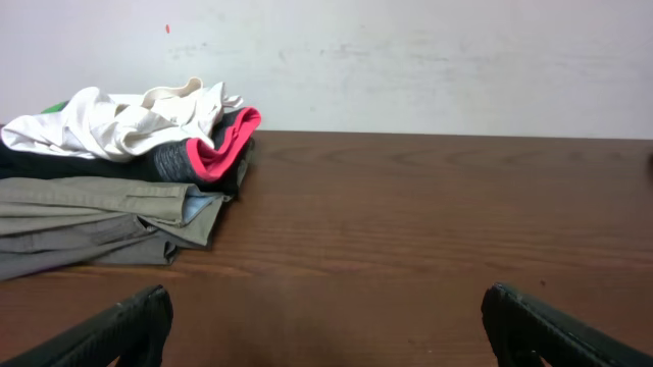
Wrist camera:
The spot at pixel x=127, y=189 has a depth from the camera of 0.303 meters.
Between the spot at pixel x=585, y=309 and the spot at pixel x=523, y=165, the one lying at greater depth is the spot at pixel x=523, y=165.
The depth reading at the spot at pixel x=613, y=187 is 0.515 meters.
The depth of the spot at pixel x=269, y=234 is 0.374 meters.
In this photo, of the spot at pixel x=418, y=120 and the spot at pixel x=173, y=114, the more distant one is the spot at pixel x=418, y=120.
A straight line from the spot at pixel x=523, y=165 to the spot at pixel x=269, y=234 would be 0.447 meters long.
